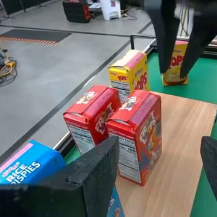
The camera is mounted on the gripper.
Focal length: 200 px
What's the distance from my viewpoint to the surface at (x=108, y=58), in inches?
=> 108.1
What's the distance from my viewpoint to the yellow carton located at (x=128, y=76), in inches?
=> 12.5
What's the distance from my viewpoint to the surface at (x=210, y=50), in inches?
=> 25.6
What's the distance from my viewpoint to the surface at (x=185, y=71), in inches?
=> 8.1
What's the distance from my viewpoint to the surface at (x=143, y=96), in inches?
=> 9.8
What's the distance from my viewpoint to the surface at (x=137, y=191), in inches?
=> 11.1
